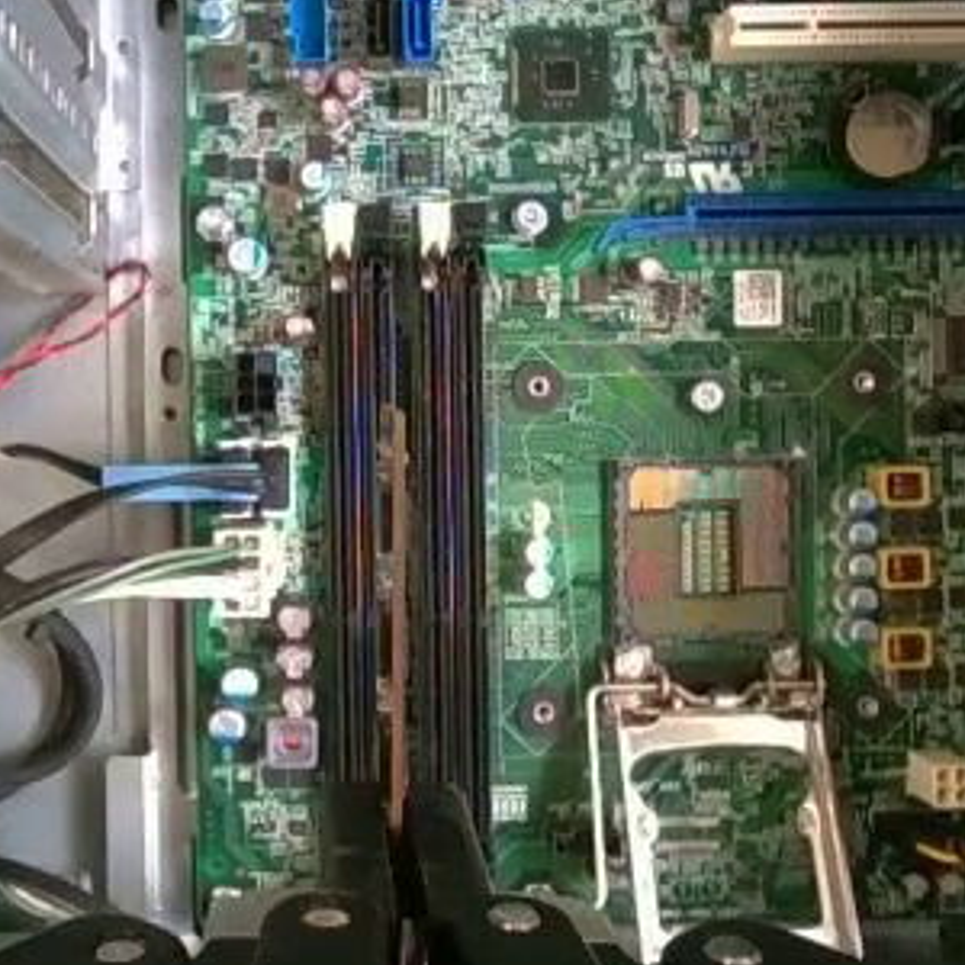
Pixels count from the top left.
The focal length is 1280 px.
If the arm reached for the image centre instead of the square processor socket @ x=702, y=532, which way would it be off from the square processor socket, right or left?
Answer: left
Which way should the square processor socket be pushed to move it toward the middle of the photo, right or left?
Answer: left
